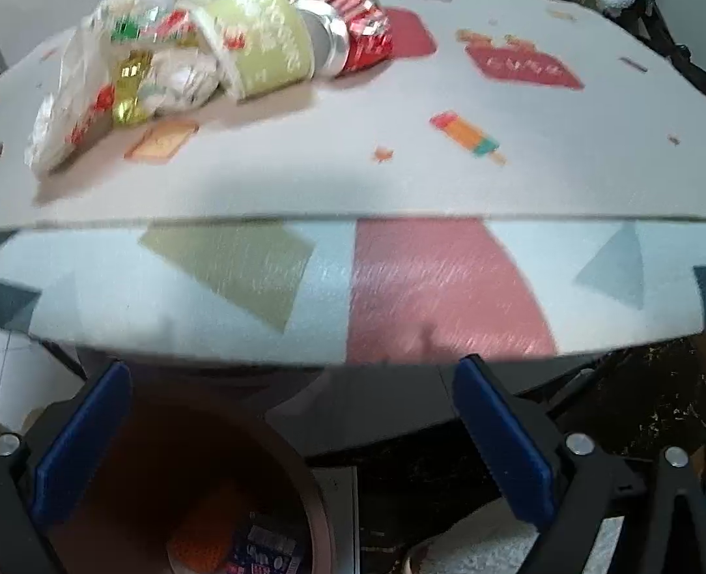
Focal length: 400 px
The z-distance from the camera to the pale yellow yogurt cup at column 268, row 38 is 19.7 centimeters.
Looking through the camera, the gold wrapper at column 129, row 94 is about 22.4 centimeters away.
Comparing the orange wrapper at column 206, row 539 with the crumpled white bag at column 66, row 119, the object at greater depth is the orange wrapper.
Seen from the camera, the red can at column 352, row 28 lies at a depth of 24.0 centimeters.
